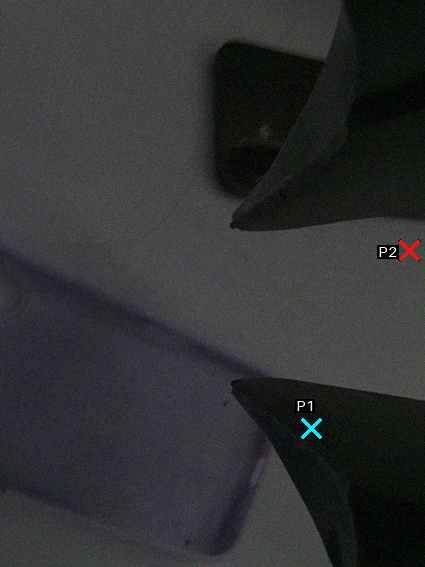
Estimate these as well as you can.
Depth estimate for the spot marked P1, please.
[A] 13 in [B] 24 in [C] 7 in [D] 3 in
D
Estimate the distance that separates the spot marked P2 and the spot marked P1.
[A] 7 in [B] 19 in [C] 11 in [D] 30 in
A
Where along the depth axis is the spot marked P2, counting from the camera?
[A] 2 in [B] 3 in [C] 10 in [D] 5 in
C
